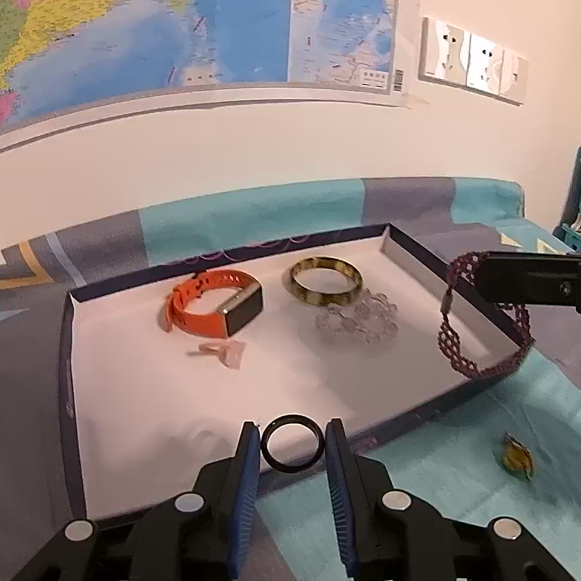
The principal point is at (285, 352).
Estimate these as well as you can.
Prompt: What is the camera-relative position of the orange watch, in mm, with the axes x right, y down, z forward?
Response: [-32, -21, 248]

